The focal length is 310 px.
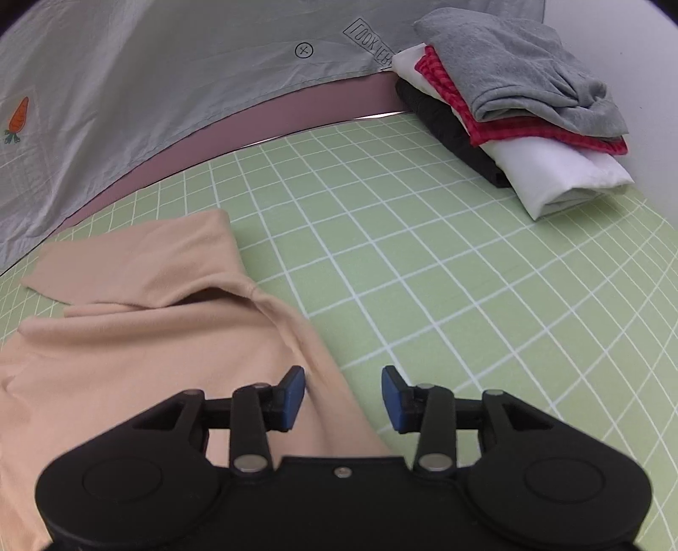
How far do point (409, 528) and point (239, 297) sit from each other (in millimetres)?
192

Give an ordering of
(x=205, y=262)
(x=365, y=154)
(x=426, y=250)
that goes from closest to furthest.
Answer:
1. (x=205, y=262)
2. (x=426, y=250)
3. (x=365, y=154)

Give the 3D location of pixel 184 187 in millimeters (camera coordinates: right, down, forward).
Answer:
(-208, -135, 351)

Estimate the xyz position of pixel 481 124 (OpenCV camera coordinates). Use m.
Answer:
(0.138, -0.171, 0.266)

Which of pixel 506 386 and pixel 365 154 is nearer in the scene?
pixel 506 386

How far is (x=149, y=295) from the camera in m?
0.198

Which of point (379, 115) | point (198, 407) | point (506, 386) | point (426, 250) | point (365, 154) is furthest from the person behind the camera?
point (379, 115)

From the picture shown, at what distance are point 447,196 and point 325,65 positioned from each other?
11.60 inches

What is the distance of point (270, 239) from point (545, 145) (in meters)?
0.286

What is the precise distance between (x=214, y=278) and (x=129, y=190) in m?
0.311

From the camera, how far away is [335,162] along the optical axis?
35.6cm

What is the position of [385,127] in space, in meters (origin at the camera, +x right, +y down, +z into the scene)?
(0.060, -0.247, 0.425)

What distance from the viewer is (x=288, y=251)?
26.1 centimetres

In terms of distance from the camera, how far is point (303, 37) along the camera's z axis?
1.137 ft

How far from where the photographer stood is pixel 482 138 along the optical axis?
272 mm

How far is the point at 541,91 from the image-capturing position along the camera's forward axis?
21.3cm

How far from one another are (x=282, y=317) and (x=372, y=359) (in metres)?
0.062

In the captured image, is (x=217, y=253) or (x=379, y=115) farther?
(x=379, y=115)

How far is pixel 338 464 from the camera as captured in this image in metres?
0.055

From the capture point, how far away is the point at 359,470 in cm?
5.3

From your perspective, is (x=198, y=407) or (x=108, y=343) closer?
(x=198, y=407)

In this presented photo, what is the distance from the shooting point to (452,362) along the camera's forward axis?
19.0cm

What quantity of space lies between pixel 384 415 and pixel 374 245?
14.2cm
